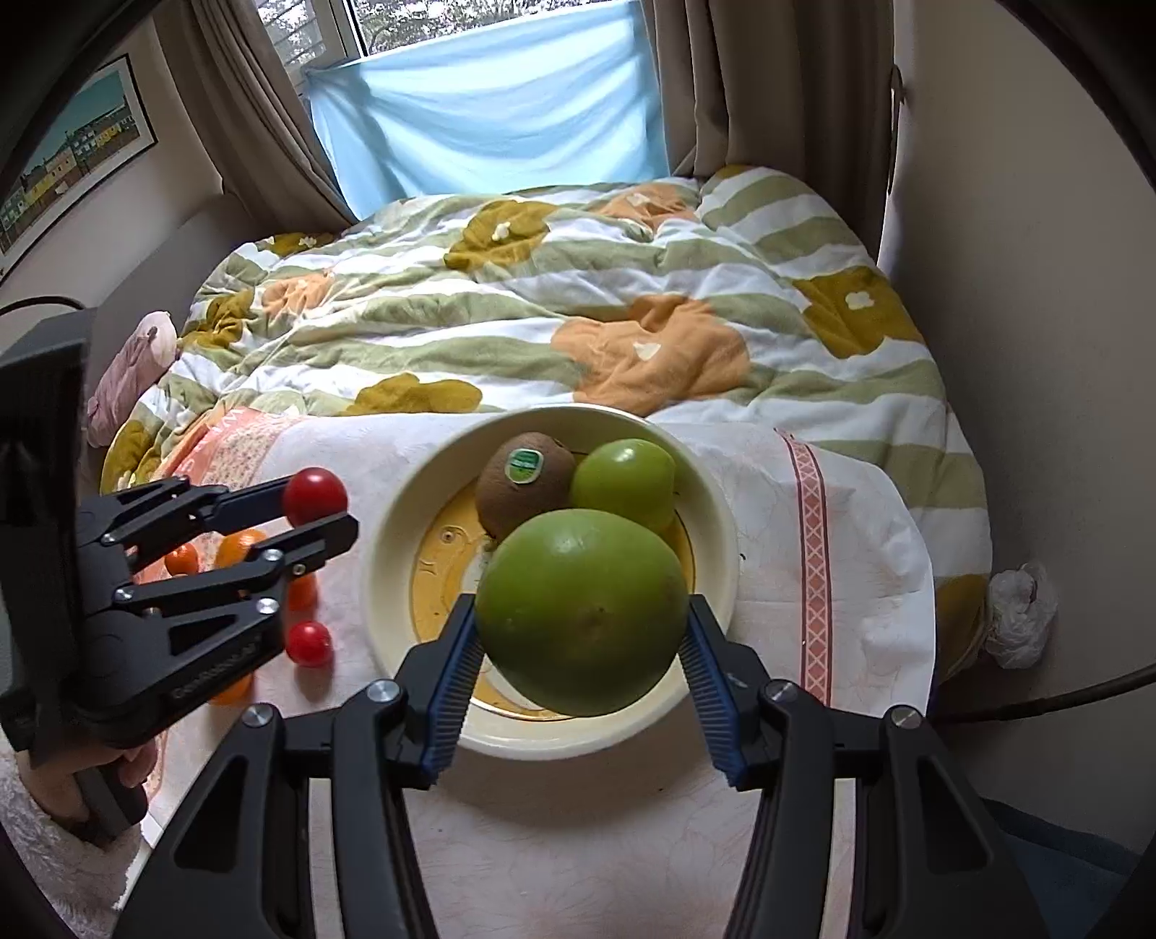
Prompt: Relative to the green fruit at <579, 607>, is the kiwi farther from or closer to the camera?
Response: farther

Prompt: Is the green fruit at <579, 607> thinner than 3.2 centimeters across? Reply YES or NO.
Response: NO

